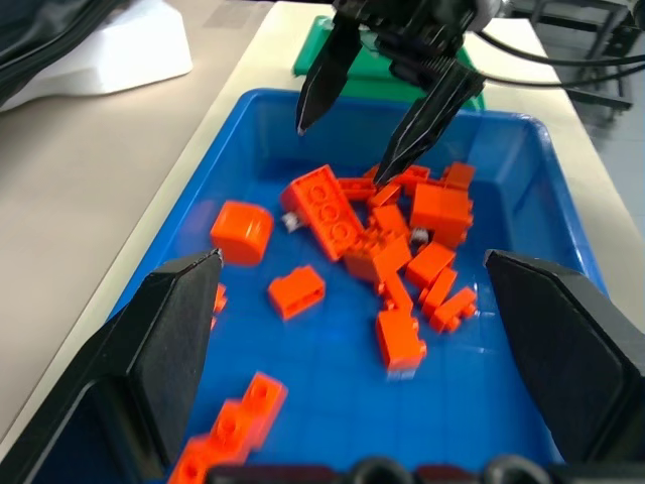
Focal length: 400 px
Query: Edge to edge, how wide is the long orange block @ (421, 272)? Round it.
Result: 2cm
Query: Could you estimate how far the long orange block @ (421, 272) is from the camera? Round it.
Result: 25cm
